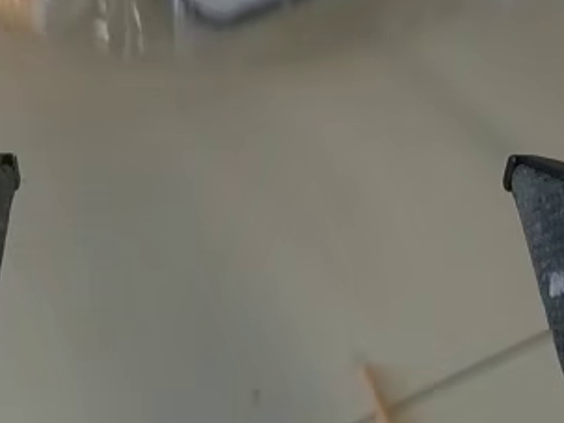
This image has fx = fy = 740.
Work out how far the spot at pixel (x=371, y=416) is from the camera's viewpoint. Close to 25.5 cm.
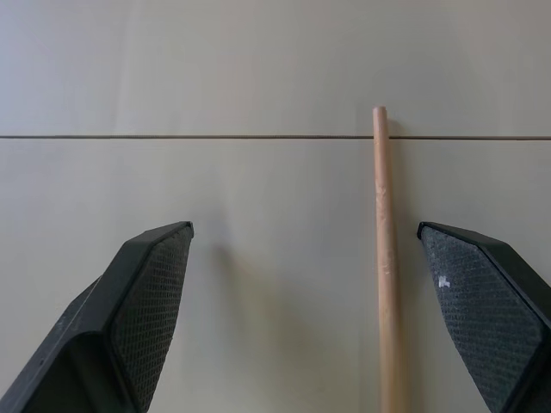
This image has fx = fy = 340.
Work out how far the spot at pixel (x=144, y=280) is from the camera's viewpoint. Close to 6.8 cm.
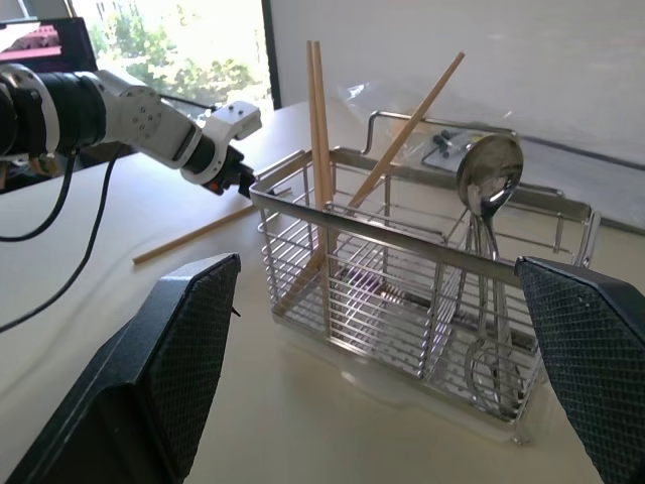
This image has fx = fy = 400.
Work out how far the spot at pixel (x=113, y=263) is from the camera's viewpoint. Close to 45.1 cm.
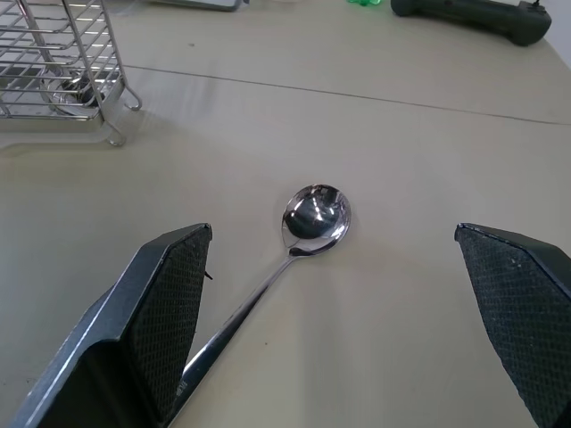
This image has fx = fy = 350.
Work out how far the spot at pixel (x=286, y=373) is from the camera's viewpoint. Close to 16.6 cm.
